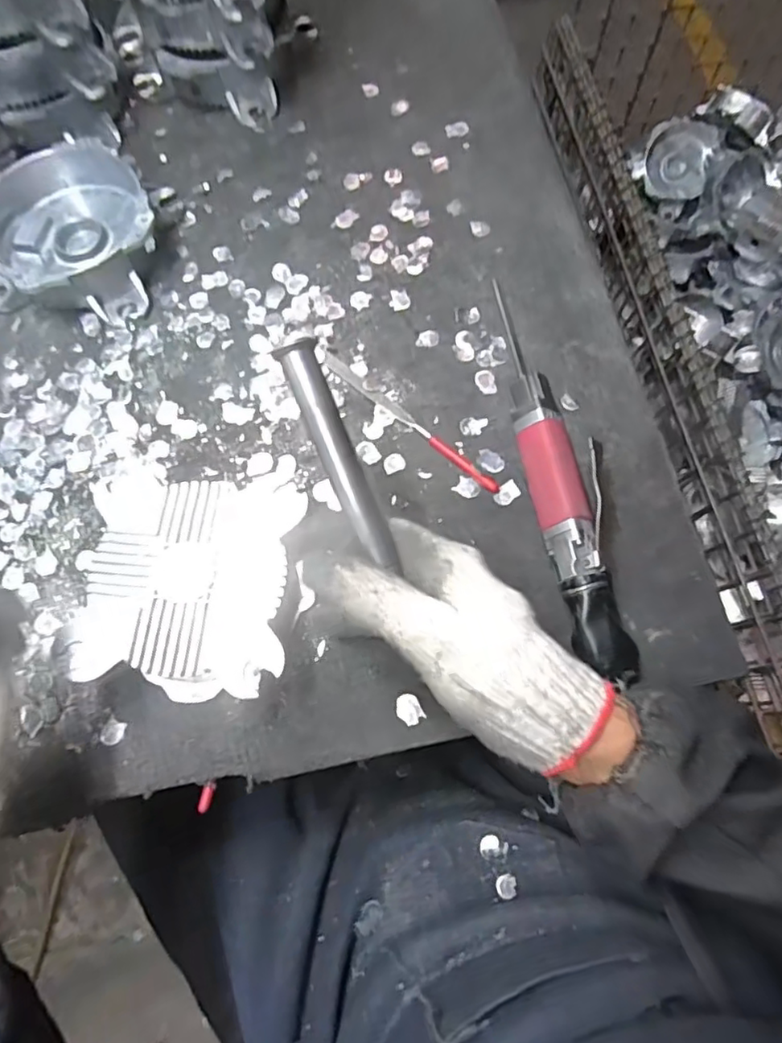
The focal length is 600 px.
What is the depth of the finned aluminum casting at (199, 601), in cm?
37.9
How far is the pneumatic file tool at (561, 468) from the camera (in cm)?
40.3
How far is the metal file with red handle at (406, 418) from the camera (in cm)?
42.9
